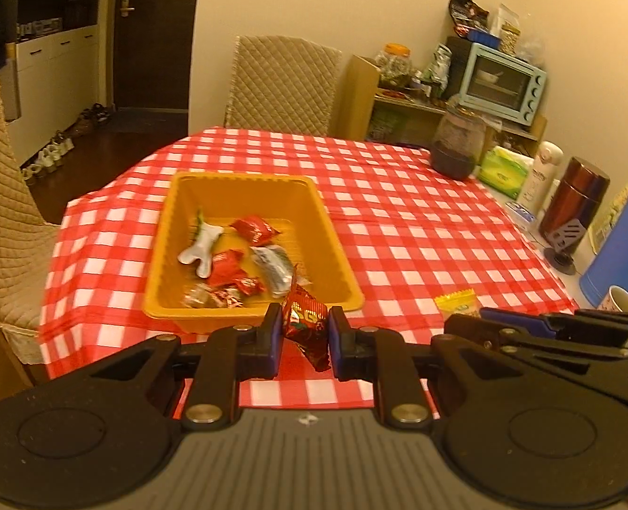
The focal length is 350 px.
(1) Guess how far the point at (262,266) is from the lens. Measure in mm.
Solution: Its depth is about 439 millimetres.
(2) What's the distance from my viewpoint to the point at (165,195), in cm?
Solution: The camera is 53.9 centimetres from the point at (165,195).
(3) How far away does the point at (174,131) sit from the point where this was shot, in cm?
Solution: Looks like 256.2 centimetres.
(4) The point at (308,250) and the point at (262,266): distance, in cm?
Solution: About 7.1 centimetres apart.
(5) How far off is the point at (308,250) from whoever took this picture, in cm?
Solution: Around 47.5 centimetres.
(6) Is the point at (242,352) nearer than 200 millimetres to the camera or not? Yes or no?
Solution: Yes
